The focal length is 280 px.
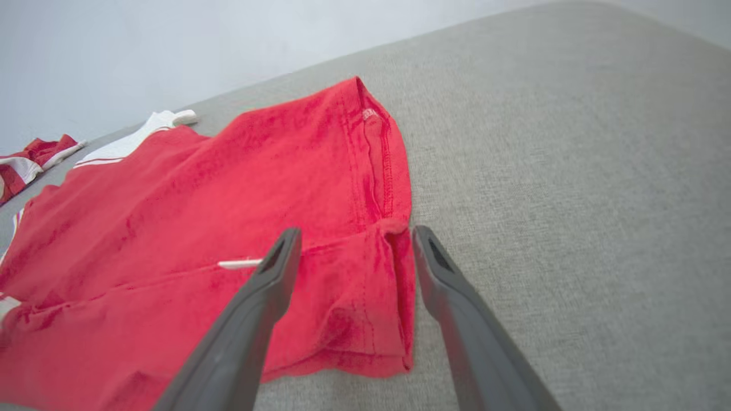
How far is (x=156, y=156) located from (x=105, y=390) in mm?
216

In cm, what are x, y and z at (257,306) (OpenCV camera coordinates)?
(-2.9, 2.2, 7.5)

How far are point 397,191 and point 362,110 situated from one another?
0.08 meters

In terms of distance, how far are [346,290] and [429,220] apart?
0.203 ft

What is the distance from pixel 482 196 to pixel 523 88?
4.52 inches

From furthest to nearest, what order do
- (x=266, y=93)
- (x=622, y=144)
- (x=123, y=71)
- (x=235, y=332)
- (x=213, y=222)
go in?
1. (x=123, y=71)
2. (x=266, y=93)
3. (x=213, y=222)
4. (x=622, y=144)
5. (x=235, y=332)

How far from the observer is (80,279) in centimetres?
20.2

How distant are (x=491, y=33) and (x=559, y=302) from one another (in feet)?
1.01

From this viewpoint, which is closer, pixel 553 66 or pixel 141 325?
pixel 141 325

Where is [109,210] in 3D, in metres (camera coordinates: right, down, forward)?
(-0.230, -0.014, 0.245)

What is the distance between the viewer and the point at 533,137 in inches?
6.92

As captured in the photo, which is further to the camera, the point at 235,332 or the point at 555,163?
the point at 555,163

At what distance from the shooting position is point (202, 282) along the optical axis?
0.17 meters

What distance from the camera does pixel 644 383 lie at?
9.6 cm

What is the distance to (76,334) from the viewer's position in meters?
0.17

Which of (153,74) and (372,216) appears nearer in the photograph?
(372,216)

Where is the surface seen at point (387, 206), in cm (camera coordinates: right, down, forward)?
(1.4, -1.2, 17.1)

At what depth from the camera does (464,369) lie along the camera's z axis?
0.216ft

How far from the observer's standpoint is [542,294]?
123mm

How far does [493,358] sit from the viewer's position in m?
0.06

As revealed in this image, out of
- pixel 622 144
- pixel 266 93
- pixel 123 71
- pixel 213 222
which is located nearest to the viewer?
pixel 622 144

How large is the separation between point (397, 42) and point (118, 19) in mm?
558

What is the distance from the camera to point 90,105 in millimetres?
626
